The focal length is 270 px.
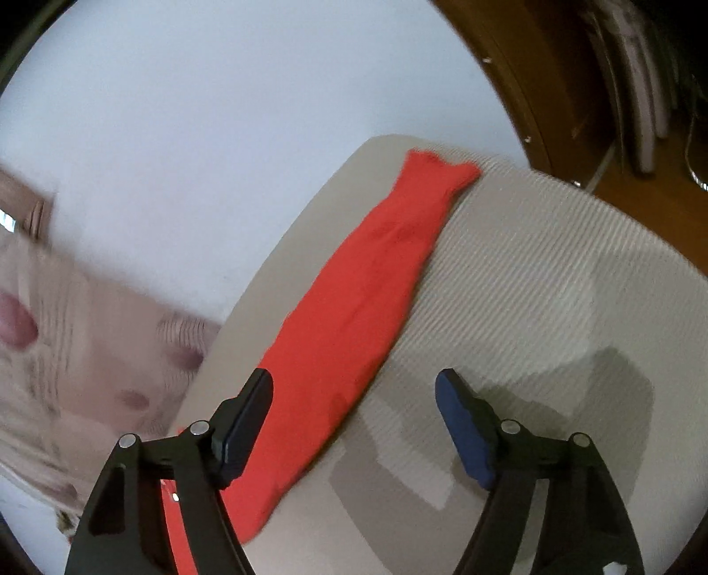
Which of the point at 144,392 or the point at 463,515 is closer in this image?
the point at 463,515

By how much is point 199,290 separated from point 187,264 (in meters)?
0.040

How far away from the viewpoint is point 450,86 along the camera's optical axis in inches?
10.22

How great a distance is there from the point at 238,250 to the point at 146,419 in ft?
1.278

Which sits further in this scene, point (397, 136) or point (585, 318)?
point (397, 136)

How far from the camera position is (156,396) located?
36.4 cm

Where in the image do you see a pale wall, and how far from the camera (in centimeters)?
(221, 111), 20.3 centimeters

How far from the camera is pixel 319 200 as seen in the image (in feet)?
0.967

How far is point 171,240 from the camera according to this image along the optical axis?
0.854 ft

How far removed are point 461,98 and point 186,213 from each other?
37.5 cm

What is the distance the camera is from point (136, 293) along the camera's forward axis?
0.876 ft

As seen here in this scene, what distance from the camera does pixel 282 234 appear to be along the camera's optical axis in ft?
1.034

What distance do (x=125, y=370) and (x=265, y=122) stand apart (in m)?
0.405

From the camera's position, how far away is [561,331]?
0.365 feet

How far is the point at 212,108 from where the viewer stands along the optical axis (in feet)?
0.644

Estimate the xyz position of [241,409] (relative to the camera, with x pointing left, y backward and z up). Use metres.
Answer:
(0.040, -0.085, -0.039)

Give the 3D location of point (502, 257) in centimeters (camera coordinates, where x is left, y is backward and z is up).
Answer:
(-9.1, -14.9, 2.6)
